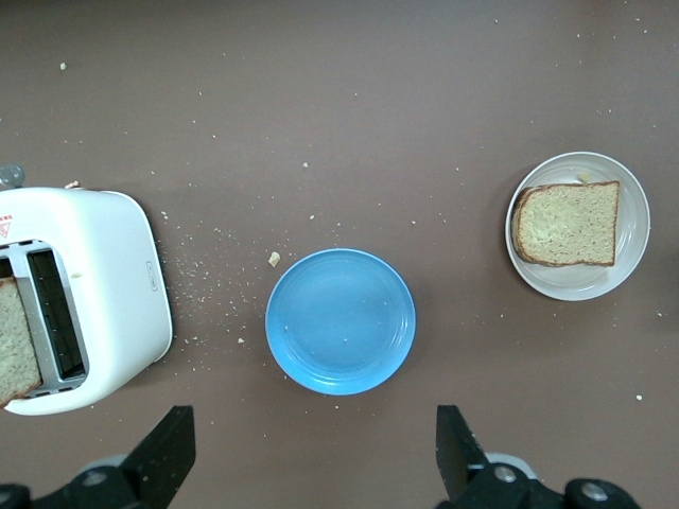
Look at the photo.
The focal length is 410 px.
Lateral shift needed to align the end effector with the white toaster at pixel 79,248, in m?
For the white toaster at pixel 79,248: 0.240 metres left.

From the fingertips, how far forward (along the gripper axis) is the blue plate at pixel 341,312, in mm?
Roughly 392 millimetres ahead of the tips.

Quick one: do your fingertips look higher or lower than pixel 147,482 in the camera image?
The fingertips are higher in the camera image.

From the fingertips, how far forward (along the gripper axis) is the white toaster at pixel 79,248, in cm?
The white toaster at pixel 79,248 is 22.6 centimetres ahead.

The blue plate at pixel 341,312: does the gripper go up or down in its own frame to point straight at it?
In the tool frame, pointing straight at the blue plate at pixel 341,312 requires the gripper to move down.

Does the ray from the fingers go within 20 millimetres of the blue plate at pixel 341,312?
No

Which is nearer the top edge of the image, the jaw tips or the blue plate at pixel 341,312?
The blue plate at pixel 341,312 is nearer the top of the image than the jaw tips.

